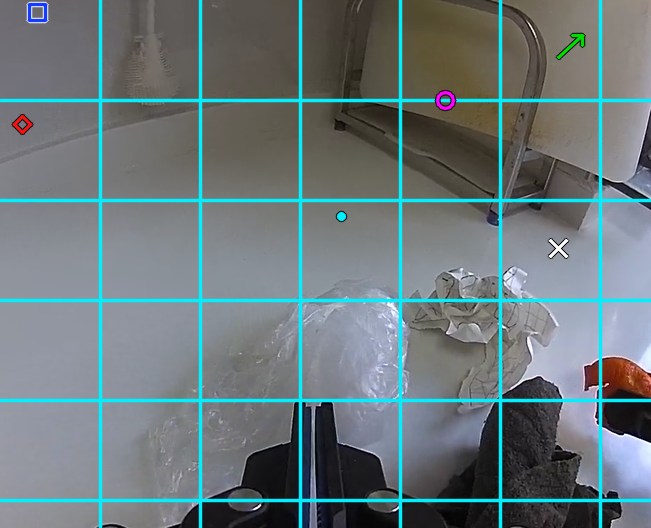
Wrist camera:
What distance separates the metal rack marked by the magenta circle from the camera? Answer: around 33.9 cm
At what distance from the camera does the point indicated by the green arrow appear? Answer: around 22.7 cm
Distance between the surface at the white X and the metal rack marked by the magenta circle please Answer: around 15.2 cm
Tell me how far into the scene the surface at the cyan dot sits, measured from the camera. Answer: around 31.3 cm
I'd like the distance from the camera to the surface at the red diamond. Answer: around 27.9 cm
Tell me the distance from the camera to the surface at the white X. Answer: around 31.8 cm
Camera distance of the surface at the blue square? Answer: around 23.7 cm
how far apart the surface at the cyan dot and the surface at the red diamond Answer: around 27.2 cm
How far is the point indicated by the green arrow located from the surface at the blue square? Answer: around 39.2 cm
